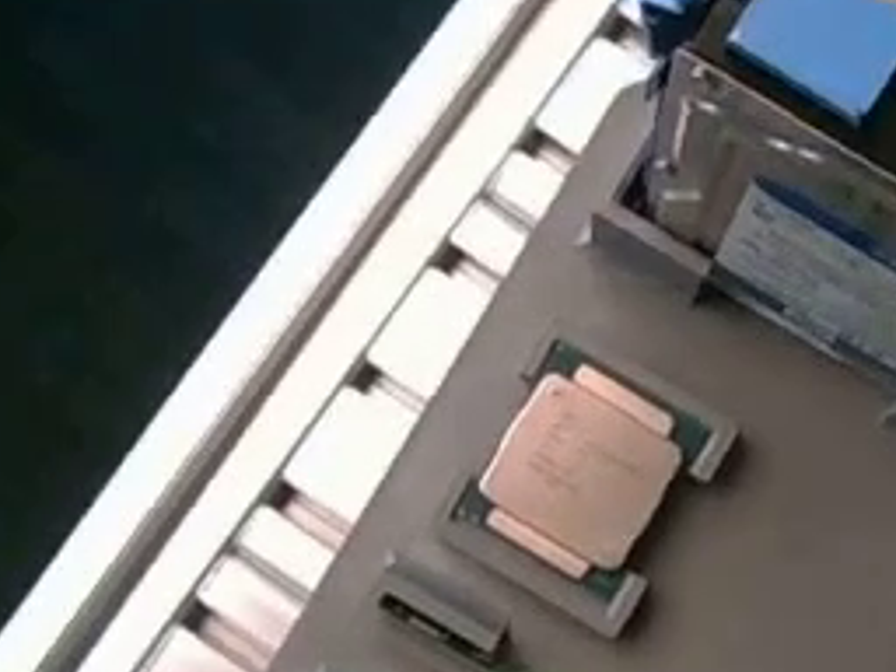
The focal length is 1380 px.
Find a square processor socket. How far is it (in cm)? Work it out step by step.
Pixel: (586, 467)
Edge pixels: (533, 552), (628, 393)
Apparent span = √((628 − 533)² + (552 − 393)²) = 185 px
True span ≈ 4.8 cm
Depth = focal length × true span ÷ apparent span = 1380 × 4.8 ÷ 185 = 35.8 cm
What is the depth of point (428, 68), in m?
0.385
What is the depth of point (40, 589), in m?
0.375
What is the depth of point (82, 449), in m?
1.216
